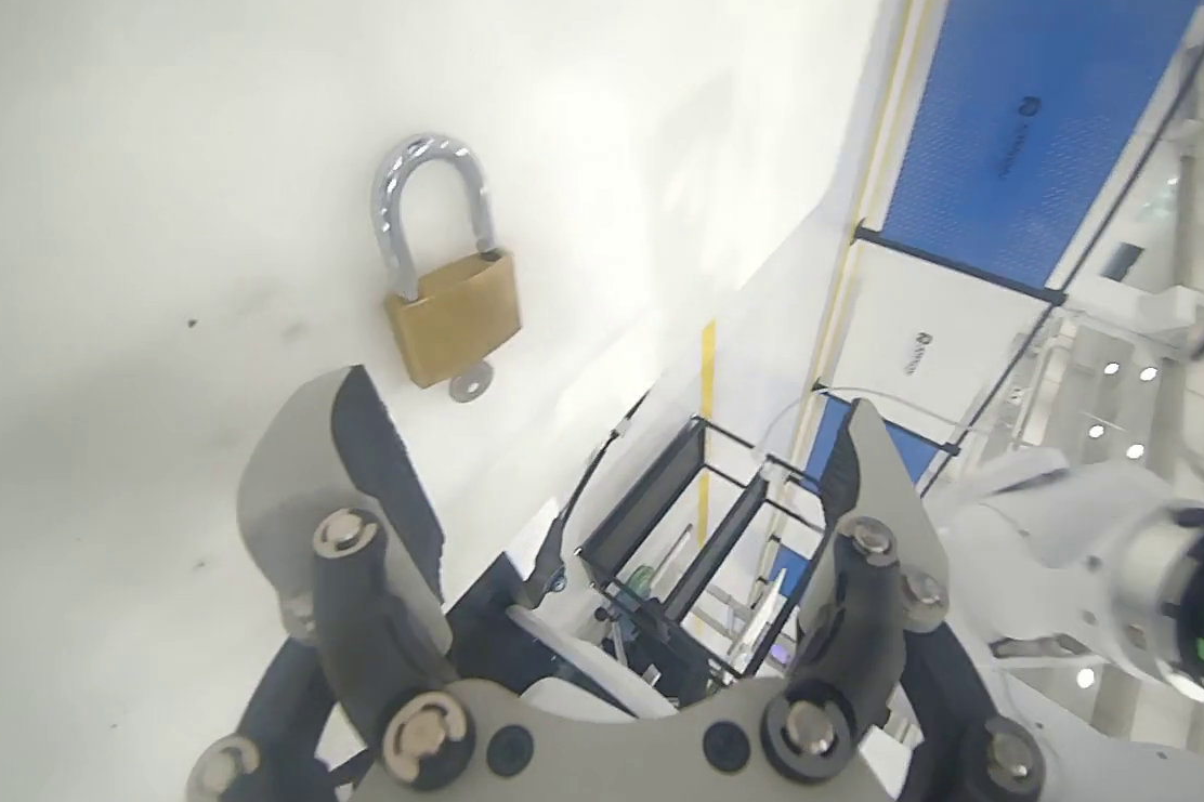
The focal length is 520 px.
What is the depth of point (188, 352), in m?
0.119
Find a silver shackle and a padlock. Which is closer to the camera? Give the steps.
Silver shackle: pixel (417, 150), depth ≈ 14.3 cm
Padlock: pixel (456, 313), depth ≈ 17.2 cm
Comparison: 14.3 < 17.2
Closer: silver shackle
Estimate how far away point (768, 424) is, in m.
3.735
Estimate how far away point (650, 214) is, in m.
0.263
